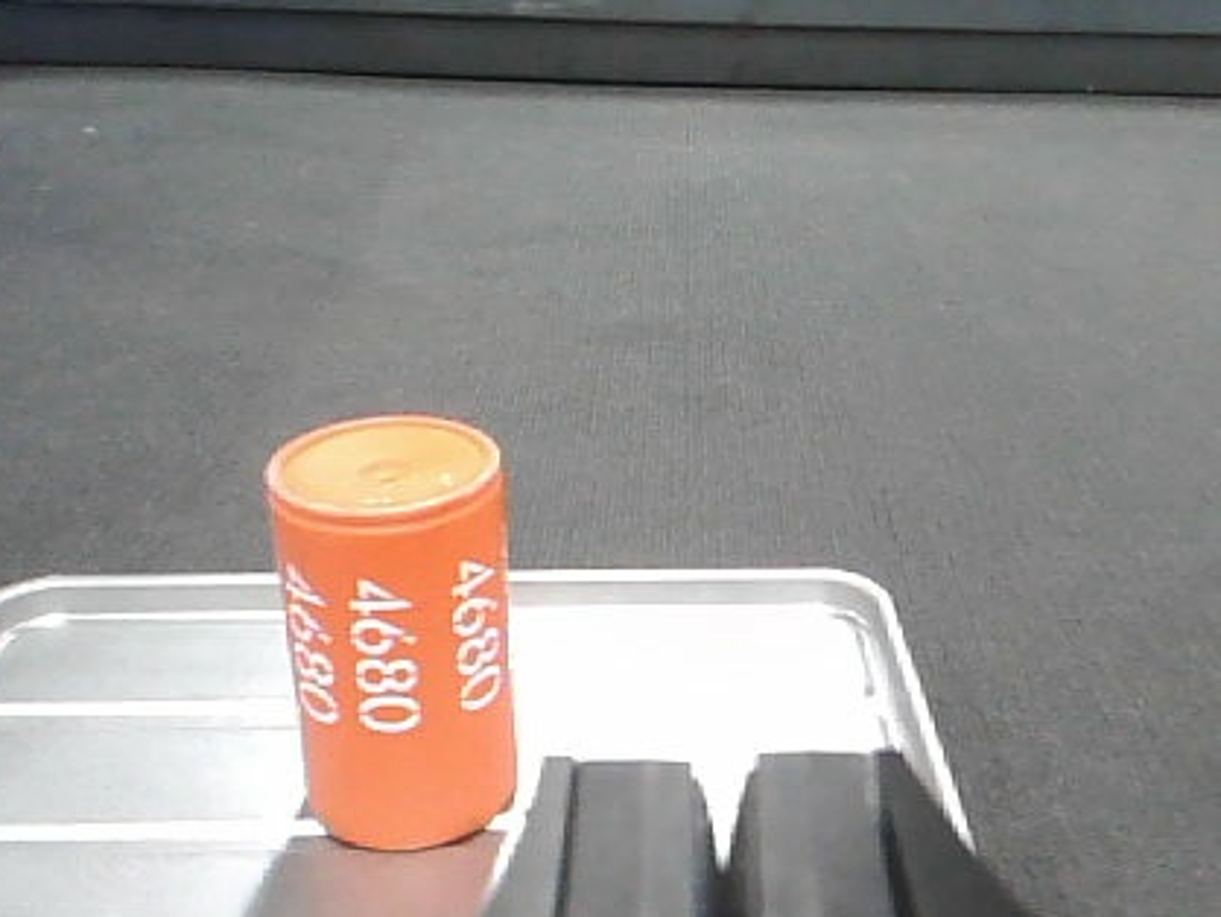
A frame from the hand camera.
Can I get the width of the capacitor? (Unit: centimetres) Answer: 4.4
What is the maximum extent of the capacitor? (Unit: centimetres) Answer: 9.1
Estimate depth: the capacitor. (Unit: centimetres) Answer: 28.0
